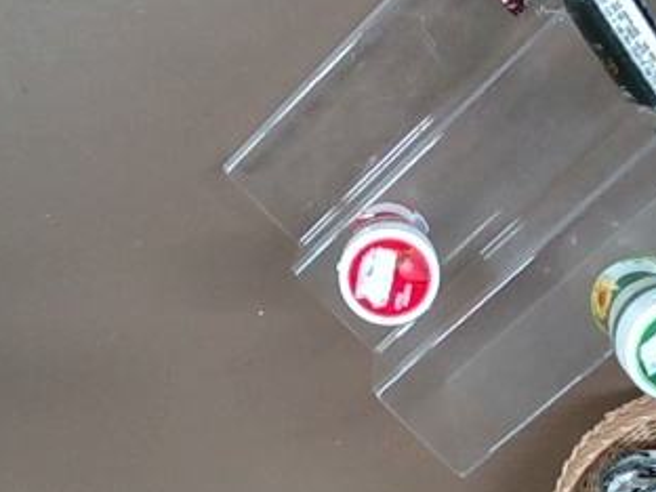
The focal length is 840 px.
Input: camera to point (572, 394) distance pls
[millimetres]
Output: 611 millimetres
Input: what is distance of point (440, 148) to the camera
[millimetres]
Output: 572 millimetres
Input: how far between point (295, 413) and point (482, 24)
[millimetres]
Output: 311 millimetres
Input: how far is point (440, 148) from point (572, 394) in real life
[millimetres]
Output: 211 millimetres
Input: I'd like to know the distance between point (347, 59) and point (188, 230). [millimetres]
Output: 164 millimetres
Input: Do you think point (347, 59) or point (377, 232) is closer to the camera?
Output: point (377, 232)
